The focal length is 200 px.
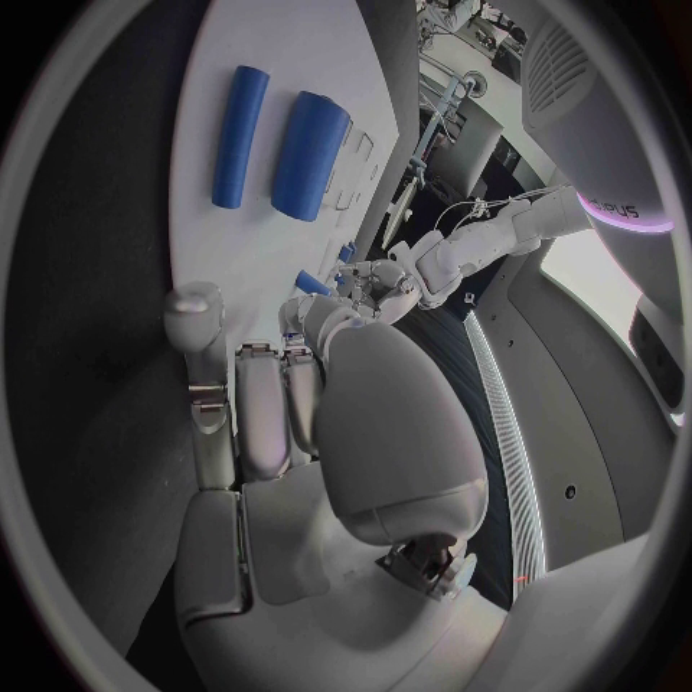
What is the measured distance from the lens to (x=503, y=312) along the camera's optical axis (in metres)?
2.103

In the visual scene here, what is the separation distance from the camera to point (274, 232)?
135 mm

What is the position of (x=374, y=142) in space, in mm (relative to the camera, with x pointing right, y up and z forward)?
(43, 216, 200)

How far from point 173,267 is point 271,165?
73 mm

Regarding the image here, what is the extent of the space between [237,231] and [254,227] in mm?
16

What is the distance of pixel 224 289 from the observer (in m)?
0.110

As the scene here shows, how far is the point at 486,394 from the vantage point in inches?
71.66

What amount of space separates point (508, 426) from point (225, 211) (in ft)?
7.349

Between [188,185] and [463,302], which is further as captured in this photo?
[463,302]

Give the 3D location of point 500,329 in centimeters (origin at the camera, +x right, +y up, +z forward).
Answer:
(212.6, 17.6, 207.8)

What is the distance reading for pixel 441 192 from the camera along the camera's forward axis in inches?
72.01

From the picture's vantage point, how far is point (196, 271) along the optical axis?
0.270ft

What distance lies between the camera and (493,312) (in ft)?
7.733

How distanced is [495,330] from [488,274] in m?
0.928

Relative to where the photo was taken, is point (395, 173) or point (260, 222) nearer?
point (260, 222)

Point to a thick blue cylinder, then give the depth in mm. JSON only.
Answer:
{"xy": [310, 153], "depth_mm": 85}

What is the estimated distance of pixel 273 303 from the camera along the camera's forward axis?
189 mm

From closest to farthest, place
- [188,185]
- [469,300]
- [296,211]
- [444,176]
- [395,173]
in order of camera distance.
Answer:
[188,185] < [296,211] < [395,173] < [444,176] < [469,300]
